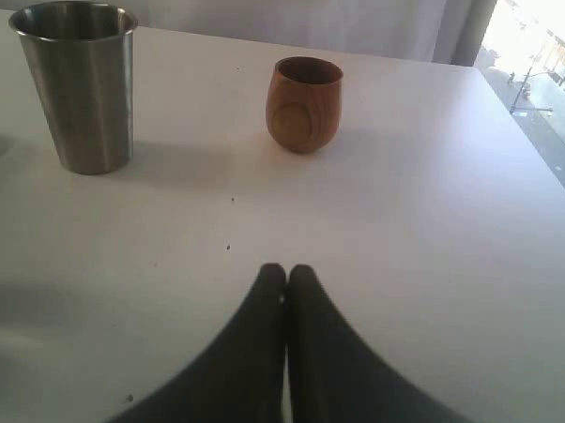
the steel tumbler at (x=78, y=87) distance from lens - 332 millimeters
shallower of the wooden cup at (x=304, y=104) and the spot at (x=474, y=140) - the wooden cup at (x=304, y=104)
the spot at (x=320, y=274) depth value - 338 millimeters
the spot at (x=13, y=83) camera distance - 515 millimeters
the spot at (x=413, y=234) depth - 385 millimeters
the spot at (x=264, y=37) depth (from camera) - 742 millimeters
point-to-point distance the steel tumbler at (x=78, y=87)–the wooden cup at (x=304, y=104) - 185 millimeters
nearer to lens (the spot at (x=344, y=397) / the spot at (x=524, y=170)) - the spot at (x=344, y=397)
